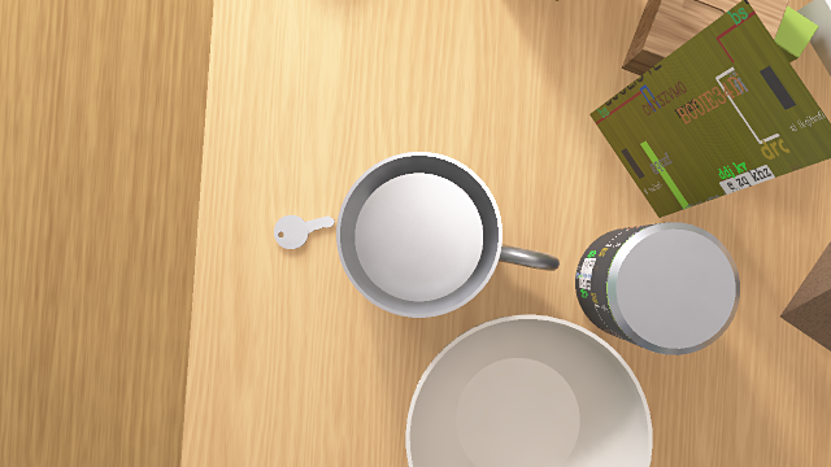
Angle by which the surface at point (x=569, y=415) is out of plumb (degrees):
90
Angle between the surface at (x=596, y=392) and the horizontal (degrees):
49
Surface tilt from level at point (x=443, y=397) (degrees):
47
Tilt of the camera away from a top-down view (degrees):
1
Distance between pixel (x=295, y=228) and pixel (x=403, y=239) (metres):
0.073
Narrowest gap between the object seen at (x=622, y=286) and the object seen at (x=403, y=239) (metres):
0.019
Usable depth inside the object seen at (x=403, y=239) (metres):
0.079
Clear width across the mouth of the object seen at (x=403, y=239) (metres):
0.093
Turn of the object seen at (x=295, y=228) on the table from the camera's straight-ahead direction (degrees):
61
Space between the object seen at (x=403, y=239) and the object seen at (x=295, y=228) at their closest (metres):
0.012
